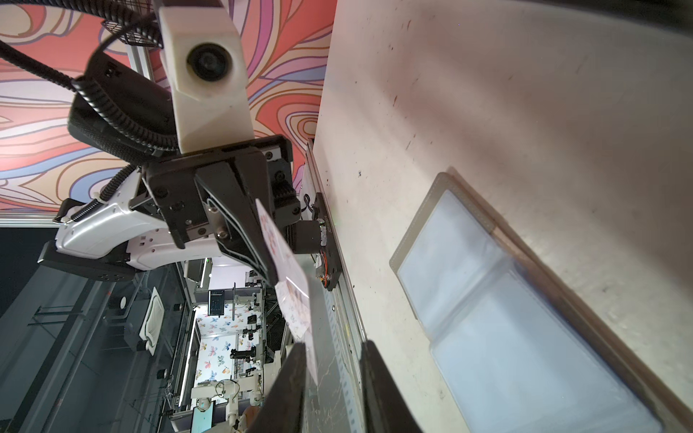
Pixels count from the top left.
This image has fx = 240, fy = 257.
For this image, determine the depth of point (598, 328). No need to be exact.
10cm.

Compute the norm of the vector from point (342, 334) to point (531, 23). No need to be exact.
39cm.

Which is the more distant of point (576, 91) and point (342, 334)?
Point (342, 334).

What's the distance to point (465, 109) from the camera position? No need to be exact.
17cm.

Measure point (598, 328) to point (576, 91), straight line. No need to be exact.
10cm.

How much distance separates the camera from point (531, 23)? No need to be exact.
13cm.

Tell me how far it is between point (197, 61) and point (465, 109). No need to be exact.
17cm.

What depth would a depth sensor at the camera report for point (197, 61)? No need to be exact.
12cm.

